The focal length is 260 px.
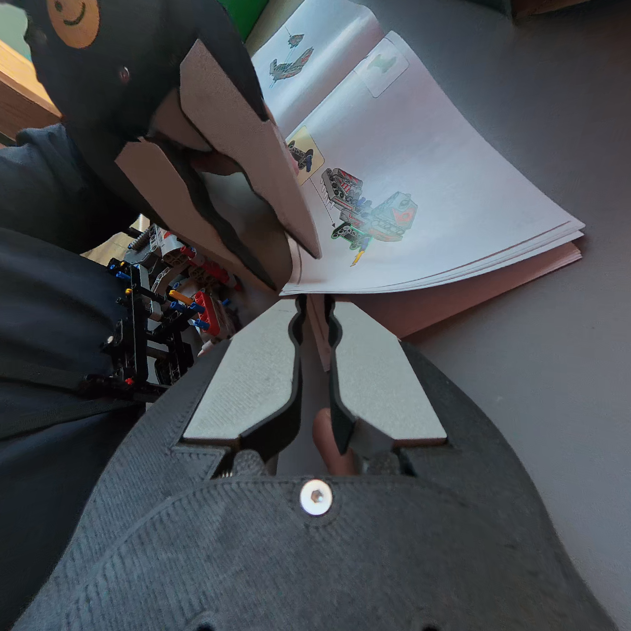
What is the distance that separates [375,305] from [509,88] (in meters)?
0.13

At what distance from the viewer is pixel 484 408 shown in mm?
111

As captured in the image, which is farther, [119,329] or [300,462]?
[119,329]

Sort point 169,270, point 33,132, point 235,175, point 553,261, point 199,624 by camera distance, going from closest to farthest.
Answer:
point 199,624 → point 553,261 → point 235,175 → point 169,270 → point 33,132

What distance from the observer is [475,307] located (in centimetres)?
12.2

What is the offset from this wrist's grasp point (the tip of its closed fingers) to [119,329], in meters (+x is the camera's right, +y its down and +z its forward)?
(-0.130, 0.024, 0.023)

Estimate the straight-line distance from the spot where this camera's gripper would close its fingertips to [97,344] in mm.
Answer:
267

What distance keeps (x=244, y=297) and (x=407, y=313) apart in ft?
0.44

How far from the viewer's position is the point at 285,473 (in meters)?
0.15

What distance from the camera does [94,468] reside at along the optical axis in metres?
0.24

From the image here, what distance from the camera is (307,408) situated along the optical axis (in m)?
0.16

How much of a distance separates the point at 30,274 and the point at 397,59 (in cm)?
37.3

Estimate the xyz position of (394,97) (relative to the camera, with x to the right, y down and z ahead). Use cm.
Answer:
(5.2, -14.5, 17.6)

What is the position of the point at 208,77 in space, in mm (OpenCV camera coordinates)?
(-46, -102, 113)

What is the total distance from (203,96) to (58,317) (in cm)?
27.5

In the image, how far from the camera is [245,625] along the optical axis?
0.120 feet

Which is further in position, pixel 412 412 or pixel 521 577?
pixel 412 412

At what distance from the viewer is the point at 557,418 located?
0.10m

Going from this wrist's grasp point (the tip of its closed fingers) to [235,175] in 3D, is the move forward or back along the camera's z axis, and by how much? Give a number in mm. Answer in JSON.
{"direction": "forward", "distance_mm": 22}

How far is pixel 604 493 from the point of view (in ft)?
0.29

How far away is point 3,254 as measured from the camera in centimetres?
25.9

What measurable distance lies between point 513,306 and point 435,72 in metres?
0.16

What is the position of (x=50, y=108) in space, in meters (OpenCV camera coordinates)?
(-0.790, -0.618, 0.790)

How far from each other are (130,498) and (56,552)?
275mm

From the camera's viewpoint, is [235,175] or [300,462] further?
[235,175]

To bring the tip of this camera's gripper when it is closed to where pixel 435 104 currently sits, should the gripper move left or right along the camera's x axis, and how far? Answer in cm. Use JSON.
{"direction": "right", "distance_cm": 7.3}

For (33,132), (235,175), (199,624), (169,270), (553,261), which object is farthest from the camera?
(33,132)
